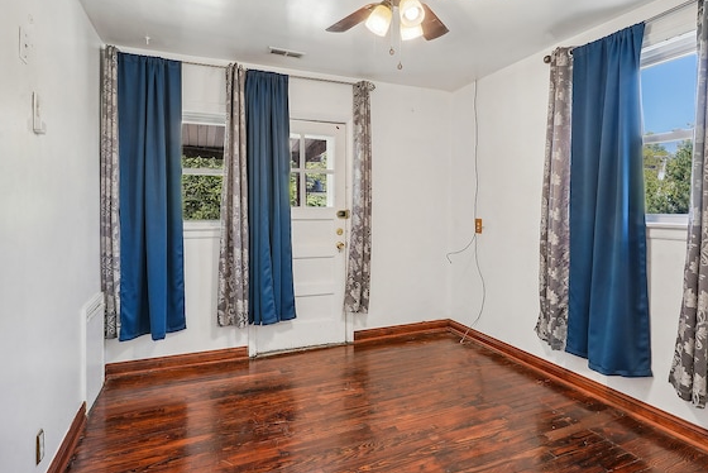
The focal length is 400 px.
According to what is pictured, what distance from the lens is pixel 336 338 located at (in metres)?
3.84

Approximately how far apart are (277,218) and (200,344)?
1240 millimetres

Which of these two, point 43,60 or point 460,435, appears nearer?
point 43,60

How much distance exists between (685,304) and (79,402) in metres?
3.40

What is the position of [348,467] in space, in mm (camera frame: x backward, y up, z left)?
(-1997, -1152, 26)

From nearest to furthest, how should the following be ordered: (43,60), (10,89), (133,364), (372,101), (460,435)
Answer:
(10,89) < (43,60) < (460,435) < (133,364) < (372,101)

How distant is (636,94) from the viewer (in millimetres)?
2338

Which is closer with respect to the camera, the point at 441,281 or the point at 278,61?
the point at 278,61

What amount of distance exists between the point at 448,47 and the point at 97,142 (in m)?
2.68

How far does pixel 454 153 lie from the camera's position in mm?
4216

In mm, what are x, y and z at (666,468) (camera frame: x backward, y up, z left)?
(-1940, -1166, -1574)

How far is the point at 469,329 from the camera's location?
157 inches

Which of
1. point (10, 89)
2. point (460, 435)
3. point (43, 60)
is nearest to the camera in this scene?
point (10, 89)

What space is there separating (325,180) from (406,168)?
34.5 inches

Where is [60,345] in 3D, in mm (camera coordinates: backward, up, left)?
(-2040, -542, 1455)

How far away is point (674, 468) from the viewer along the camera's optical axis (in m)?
1.94

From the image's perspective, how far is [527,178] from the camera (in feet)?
10.7

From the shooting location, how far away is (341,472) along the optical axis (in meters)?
1.96

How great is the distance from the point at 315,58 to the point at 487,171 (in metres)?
1.85

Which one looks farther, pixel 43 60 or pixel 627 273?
pixel 627 273

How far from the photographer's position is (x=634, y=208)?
2.38m

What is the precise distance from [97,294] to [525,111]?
352 cm

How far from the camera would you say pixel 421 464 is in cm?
200
